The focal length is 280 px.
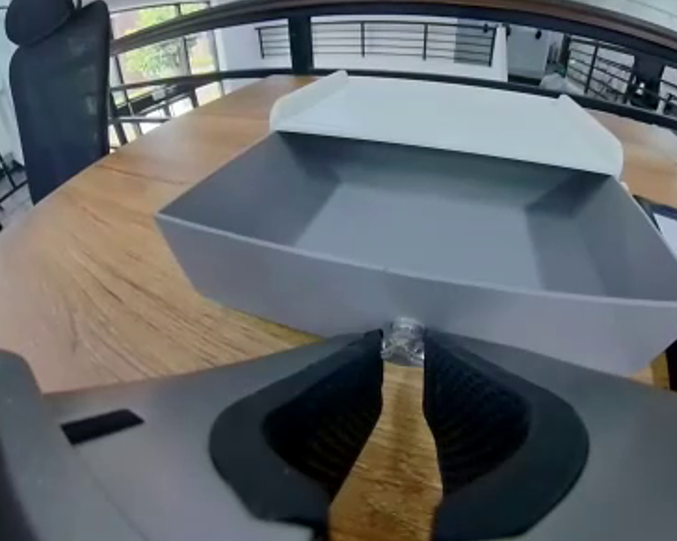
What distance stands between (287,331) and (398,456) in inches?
3.21

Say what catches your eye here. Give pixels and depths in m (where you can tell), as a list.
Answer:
- small clear knob [402,339]
- grey drawer [426,227]: 0.176 m

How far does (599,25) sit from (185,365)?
0.870 metres

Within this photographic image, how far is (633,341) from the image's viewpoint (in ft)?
0.285

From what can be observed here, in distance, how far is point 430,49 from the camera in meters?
4.022

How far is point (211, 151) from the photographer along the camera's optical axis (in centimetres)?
32.6

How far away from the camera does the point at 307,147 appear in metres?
0.204

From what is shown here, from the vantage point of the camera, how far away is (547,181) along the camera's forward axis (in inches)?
6.21

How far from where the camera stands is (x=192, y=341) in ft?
0.529

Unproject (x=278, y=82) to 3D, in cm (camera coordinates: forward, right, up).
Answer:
(56.5, -16.1, 42.2)

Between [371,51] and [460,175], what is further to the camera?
[371,51]

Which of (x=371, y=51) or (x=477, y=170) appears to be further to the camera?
(x=371, y=51)

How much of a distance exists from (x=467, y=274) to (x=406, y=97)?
0.160 m

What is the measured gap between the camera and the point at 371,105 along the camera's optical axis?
0.642ft

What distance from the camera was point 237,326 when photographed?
0.167m

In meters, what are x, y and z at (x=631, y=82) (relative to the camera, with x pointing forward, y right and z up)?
(1.719, 3.588, 2.162)

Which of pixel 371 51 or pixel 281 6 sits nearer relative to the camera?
pixel 281 6

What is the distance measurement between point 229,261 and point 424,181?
15.0 cm
